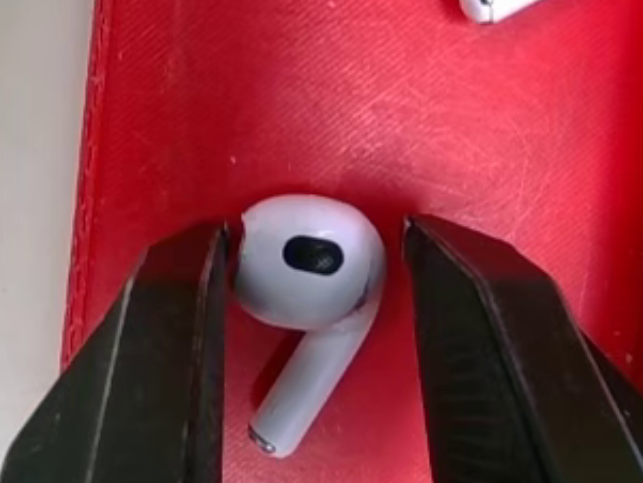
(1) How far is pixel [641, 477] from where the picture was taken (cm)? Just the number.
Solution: 6.4
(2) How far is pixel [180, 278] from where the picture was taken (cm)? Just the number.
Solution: 7.7
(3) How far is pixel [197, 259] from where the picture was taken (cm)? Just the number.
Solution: 8.1
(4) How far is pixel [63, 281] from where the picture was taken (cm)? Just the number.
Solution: 10.8
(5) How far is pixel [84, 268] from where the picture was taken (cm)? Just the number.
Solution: 10.7
